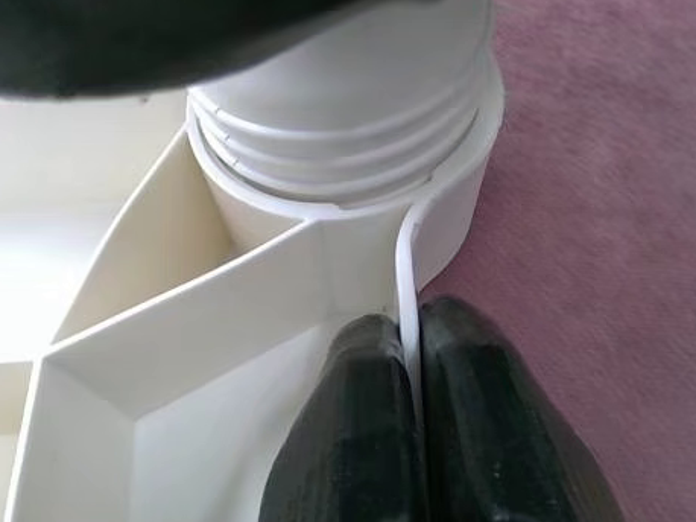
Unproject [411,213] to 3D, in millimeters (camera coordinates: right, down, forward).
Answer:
(12, -9, 115)

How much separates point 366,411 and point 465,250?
10.7cm

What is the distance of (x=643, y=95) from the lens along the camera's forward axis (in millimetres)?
194

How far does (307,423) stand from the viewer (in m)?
0.07

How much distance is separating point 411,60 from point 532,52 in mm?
130

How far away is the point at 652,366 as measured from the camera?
145mm

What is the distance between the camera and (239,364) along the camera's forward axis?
148 mm

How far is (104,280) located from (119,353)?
2.0 centimetres

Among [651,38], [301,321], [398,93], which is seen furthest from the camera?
[651,38]

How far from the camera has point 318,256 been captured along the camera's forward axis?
0.408 feet

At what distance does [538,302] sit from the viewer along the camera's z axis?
0.16 m

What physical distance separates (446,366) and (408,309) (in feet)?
0.06

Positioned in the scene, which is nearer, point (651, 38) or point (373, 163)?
point (373, 163)

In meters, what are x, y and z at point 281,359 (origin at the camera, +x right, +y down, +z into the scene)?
(-0.016, 0.024, 0.148)

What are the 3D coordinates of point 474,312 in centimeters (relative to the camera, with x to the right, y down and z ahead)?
(1.8, 0.7, 8.6)

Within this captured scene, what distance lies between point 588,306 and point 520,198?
0.123 feet

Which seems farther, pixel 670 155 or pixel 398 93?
pixel 670 155

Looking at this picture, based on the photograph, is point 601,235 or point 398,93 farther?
point 601,235

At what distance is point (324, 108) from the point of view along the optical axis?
0.10 m

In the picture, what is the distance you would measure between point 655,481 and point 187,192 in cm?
12.4

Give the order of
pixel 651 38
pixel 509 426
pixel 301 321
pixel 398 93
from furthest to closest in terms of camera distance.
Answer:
1. pixel 651 38
2. pixel 301 321
3. pixel 398 93
4. pixel 509 426

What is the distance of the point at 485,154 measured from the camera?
0.12 metres

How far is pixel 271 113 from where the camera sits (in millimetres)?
103
